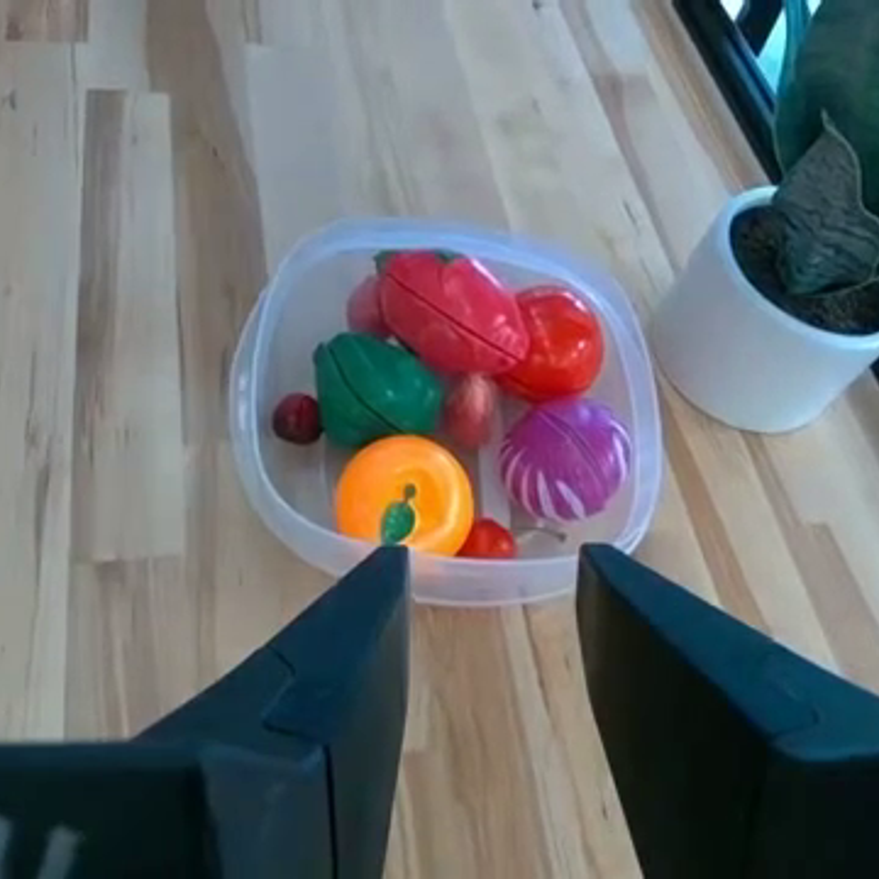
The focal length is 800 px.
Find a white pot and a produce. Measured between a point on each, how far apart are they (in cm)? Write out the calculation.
White pot: pixel (782, 330), depth ≈ 34.4 cm
Produce: pixel (460, 394), depth ≈ 33.4 cm
Difference in the image plane ≈ 14.3 cm
Depth difference = 34.4 − 33.4 = 1.0 cm
Distance = √(difference in the image plane² + depth difference²) = √(14.3² + 1.0²) = 14.3 cm
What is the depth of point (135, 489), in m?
0.32
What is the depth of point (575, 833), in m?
0.29
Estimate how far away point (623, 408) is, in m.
0.36
